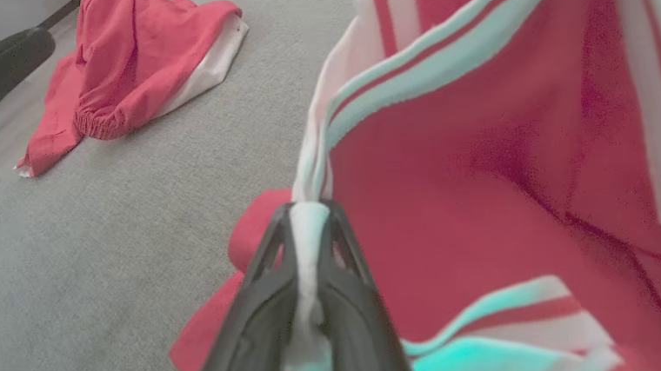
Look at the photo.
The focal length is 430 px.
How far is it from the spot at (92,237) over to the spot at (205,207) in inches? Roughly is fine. 4
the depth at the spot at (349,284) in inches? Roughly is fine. 3
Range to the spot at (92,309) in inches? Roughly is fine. 9
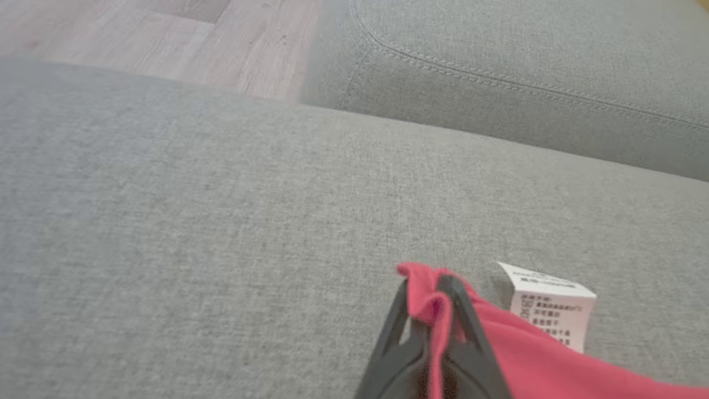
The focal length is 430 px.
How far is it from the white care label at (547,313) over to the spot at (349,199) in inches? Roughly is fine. 3
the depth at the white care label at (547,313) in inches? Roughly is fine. 5
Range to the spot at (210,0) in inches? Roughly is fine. 43
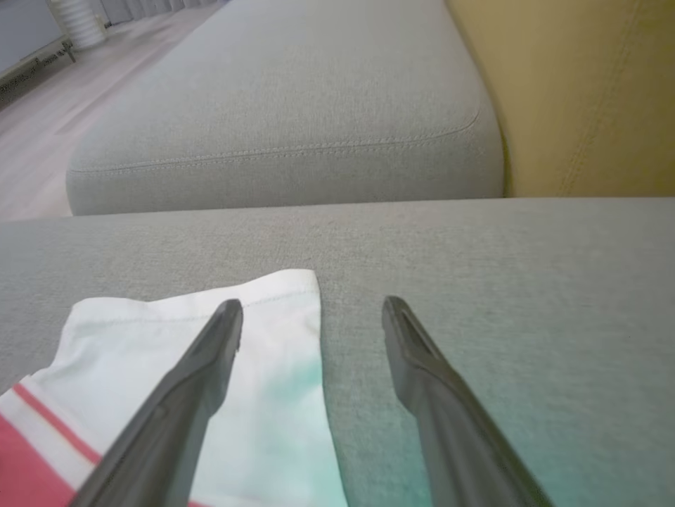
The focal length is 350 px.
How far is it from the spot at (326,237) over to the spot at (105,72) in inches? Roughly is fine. 99
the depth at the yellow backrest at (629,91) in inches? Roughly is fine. 10
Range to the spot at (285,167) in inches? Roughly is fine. 15
